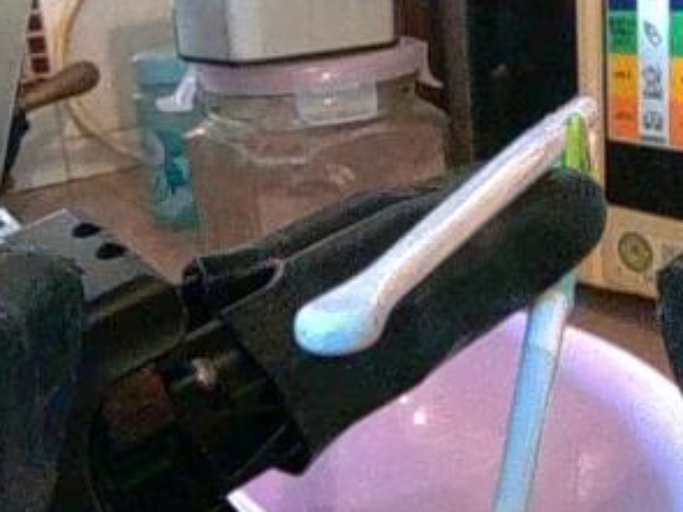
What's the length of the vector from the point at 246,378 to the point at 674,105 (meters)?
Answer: I get 0.320 meters.
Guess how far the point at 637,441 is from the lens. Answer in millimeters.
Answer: Roughly 290 millimeters.
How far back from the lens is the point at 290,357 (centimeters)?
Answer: 13.1 centimeters or so.
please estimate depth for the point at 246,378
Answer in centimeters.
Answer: About 13.1 centimeters.
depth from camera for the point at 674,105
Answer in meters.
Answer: Estimated at 0.399 meters.
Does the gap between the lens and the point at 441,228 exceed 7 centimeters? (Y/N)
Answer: Y
